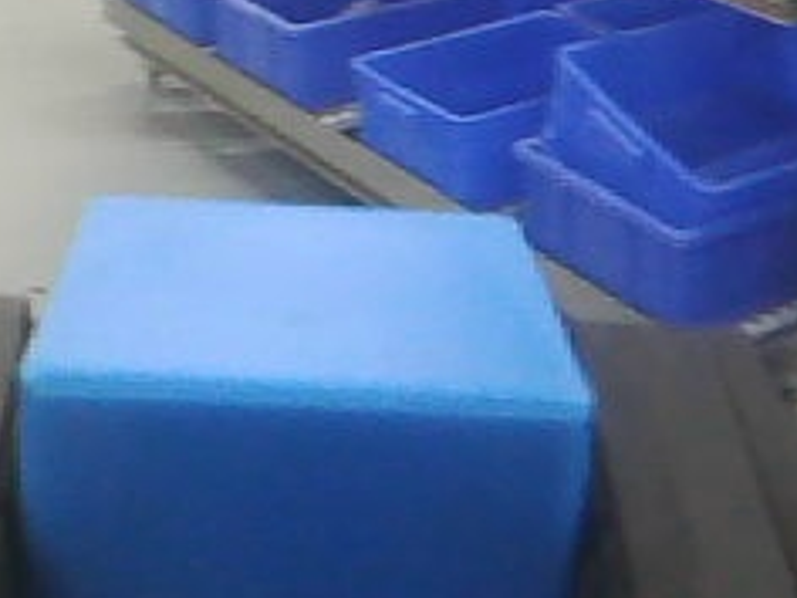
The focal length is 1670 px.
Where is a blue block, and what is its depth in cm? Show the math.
Location: (309, 417)
Edges: (24, 532), (574, 553)
Span in pixels = sqrt((574 - 24)^2 + (553 - 532)^2) = 550 px
True span: about 3.2 cm
Depth = focal length * true span / span in pixels = 1670 * 3.2 / 550 = 9.7 cm
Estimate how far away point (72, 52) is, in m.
3.706
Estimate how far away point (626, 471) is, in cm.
9.5
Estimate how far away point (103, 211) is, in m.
0.115
